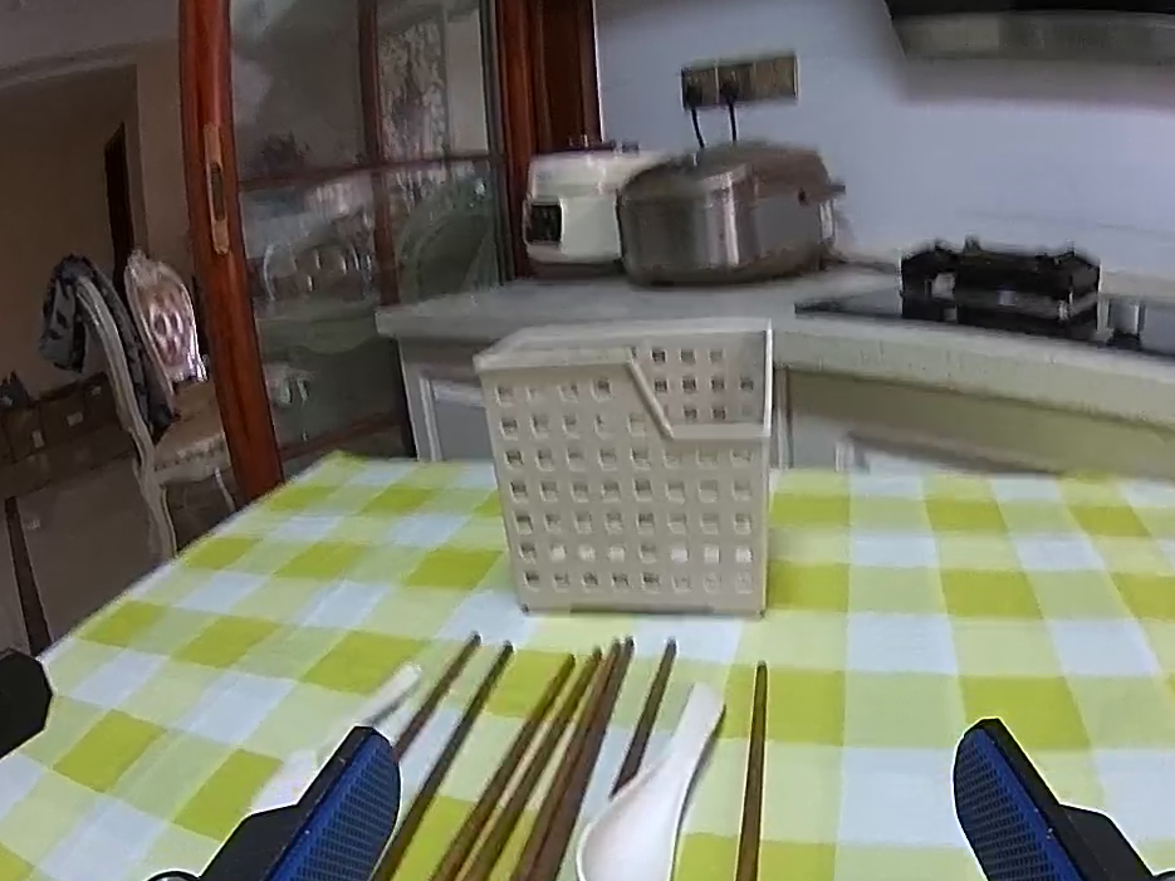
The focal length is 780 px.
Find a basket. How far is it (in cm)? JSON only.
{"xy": [627, 435], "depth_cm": 38.4}
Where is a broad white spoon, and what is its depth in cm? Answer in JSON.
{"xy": [627, 843], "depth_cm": 25.7}
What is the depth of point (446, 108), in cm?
137.7
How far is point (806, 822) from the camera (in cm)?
28.0
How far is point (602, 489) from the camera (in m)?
0.400
